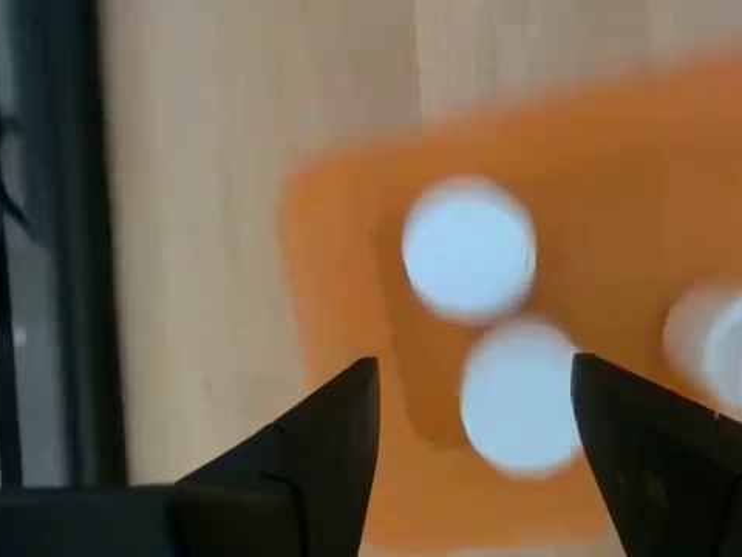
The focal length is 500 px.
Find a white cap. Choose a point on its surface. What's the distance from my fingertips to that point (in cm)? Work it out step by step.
Where the fingertips would meet: at (472, 372), depth ~ 11.0 cm
White cap: at (469, 239), depth ~ 13.5 cm
Forward = object depth - fingertip depth = 13.5 - 11.0 = 2.5 cm
Right of the fingertips ~ 0.1 cm
Down from the fingertips ~ -3.1 cm
Total distance = sqrt(forward**2 + right**2 + down**2) = sqrt(2.5**2 + 0.1**2 + (-3.1)**2) = 4.0 cm
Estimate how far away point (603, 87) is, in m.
0.18
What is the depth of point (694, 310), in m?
0.16
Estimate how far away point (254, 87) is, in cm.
20.8
